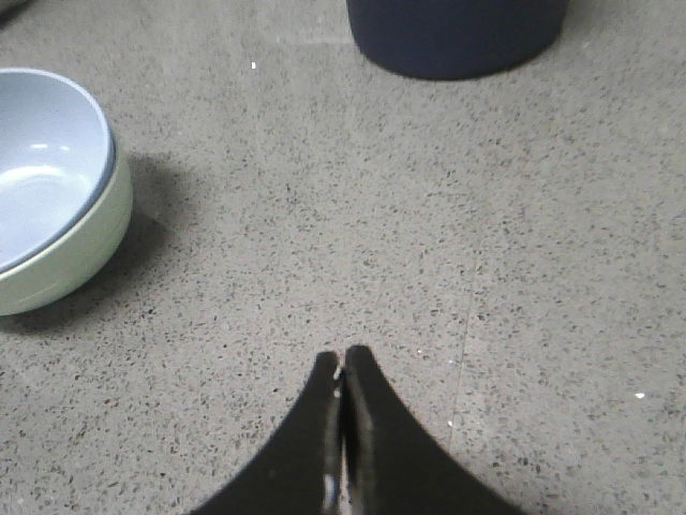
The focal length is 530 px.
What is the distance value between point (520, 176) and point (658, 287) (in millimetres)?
92

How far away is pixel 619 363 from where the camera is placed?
229 mm

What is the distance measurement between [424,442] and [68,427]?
0.23 m

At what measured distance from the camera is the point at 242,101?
0.39 metres

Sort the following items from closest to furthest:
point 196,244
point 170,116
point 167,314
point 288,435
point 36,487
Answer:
point 288,435 → point 36,487 → point 167,314 → point 196,244 → point 170,116

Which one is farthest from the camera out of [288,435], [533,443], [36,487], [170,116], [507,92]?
[170,116]

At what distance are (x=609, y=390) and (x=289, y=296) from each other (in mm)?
152

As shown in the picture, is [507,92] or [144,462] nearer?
[144,462]

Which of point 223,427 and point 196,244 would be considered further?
point 196,244

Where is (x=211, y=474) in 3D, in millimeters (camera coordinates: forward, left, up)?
(226, 54, -98)

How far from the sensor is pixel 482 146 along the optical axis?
12.72 inches

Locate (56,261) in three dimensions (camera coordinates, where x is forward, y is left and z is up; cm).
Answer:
(25.2, 13.4, -0.8)

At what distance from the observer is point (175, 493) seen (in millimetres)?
224

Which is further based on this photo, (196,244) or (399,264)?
(196,244)

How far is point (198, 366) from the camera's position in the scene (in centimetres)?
25.9

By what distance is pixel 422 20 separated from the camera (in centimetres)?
33.4

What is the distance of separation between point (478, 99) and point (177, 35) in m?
0.27

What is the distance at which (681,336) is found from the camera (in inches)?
9.13

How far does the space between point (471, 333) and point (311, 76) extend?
0.24 metres

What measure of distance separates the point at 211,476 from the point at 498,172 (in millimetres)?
219

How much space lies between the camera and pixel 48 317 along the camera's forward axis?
293mm

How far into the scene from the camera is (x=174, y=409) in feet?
0.81

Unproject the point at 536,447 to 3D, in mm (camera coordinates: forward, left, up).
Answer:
(213, -79, -81)
